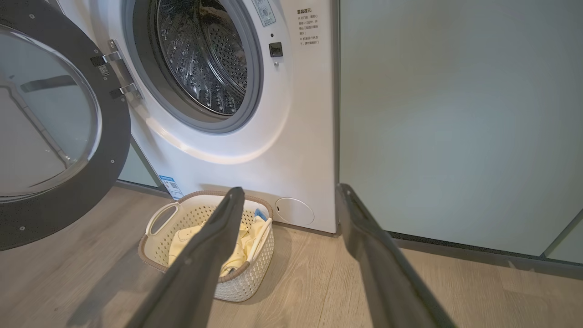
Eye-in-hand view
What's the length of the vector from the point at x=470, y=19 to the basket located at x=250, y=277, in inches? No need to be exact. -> Approximately 22 inches
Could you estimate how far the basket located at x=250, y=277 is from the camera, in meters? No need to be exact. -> Approximately 0.46 meters
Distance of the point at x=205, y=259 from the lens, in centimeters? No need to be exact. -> Approximately 7 centimeters
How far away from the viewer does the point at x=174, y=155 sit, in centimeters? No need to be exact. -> Approximately 64 centimeters
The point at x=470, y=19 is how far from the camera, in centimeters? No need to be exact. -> Approximately 26 centimeters
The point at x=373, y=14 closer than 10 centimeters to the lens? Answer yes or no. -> No
